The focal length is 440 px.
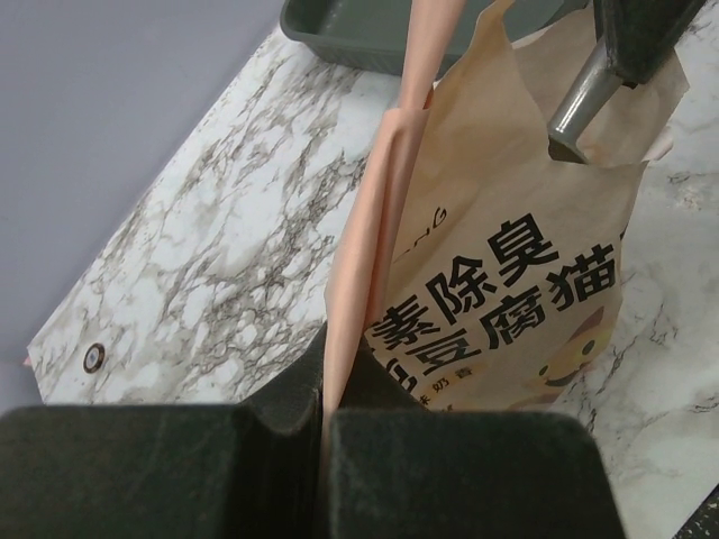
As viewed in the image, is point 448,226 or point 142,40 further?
point 142,40

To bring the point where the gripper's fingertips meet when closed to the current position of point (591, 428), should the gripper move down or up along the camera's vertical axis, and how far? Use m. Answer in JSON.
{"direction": "down", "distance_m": 0.084}

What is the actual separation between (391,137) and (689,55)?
15.29 inches

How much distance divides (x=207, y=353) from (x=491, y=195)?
1.356 ft

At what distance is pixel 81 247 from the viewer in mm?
662

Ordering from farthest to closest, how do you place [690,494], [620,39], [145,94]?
[145,94] → [690,494] → [620,39]

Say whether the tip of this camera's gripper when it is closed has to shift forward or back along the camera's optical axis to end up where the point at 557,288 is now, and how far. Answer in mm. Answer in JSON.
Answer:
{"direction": "forward", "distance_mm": 33}

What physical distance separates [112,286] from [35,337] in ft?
0.60

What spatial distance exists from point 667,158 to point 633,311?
0.12 m

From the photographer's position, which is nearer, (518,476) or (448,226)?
(518,476)

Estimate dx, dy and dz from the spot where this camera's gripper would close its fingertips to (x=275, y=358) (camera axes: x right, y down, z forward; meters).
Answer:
(-0.080, 0.065, 0.290)

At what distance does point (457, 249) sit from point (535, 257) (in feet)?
0.12

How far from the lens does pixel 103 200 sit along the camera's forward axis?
2.126 ft

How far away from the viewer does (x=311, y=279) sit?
45.2 cm

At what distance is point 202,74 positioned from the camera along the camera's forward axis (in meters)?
0.64

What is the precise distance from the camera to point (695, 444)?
10.43 inches

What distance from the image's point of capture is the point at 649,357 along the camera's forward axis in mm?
291

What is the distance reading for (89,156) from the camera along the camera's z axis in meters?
0.60

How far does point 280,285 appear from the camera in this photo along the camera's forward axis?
0.47 metres

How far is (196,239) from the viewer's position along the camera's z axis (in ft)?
1.86

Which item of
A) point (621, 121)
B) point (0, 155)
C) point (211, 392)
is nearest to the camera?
point (621, 121)

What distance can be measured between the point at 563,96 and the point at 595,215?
5.7cm

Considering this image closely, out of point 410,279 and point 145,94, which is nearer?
point 410,279

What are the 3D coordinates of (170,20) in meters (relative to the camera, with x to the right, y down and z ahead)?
(-0.256, -0.339, 0.580)

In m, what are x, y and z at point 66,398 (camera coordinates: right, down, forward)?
(-0.396, 0.165, 0.582)

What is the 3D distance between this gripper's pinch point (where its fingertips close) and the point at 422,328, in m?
0.04

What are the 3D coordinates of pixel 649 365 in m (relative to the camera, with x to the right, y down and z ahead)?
(0.191, 0.060, 0.289)
